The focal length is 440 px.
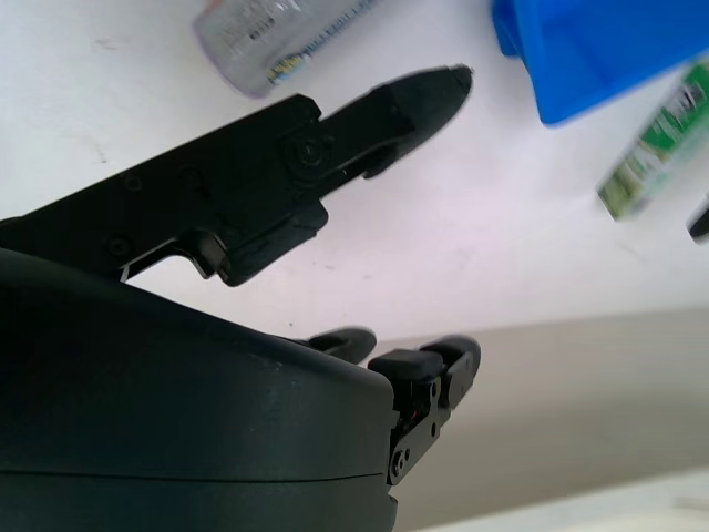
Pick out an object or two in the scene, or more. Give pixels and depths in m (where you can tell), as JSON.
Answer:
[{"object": "bottle", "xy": [275, 31], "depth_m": 0.221}, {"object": "green box", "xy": [654, 145]}]

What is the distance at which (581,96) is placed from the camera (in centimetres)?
23.6

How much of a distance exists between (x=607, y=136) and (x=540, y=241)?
0.138 metres

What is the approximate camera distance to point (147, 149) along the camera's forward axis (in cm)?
28.5

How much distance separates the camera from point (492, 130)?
318 millimetres

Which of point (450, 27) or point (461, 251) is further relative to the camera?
point (461, 251)

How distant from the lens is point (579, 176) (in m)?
0.380

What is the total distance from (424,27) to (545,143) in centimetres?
15.2

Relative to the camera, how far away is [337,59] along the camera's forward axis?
0.247 metres

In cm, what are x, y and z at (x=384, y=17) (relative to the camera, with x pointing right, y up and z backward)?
(1.1, 13.2, -22.9)

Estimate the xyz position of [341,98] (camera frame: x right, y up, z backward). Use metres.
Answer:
(-0.014, 0.105, -0.271)

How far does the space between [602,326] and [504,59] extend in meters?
0.511

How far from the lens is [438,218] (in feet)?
1.312

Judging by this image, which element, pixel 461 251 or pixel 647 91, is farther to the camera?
pixel 461 251

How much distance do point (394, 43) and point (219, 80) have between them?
0.340 feet

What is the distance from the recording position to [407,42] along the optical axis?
0.245 m

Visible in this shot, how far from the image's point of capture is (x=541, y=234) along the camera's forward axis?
1.468 feet
